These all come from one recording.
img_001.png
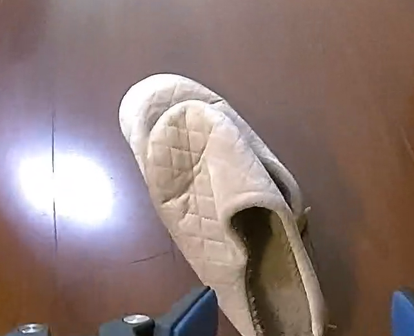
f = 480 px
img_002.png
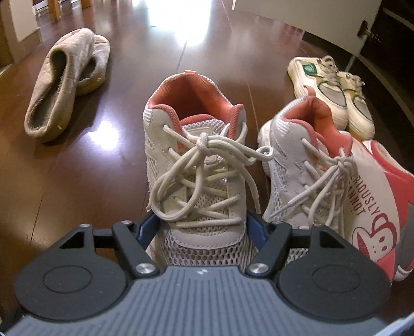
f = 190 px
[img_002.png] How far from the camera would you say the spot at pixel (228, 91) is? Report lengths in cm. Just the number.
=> 32.9
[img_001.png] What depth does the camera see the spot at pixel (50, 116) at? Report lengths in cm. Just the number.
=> 67.8
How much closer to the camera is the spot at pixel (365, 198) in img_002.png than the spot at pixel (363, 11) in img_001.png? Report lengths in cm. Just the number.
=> 50.9
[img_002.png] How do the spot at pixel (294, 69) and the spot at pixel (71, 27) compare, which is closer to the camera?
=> spot at pixel (294, 69)
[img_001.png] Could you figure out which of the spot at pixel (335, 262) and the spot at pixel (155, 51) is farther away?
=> spot at pixel (155, 51)
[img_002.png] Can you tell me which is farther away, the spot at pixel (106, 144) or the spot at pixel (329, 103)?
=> spot at pixel (329, 103)
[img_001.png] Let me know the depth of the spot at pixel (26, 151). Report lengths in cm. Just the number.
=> 65.6
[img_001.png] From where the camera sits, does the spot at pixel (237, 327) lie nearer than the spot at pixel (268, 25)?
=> Yes
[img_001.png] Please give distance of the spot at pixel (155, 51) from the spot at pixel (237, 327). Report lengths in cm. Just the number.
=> 42.6
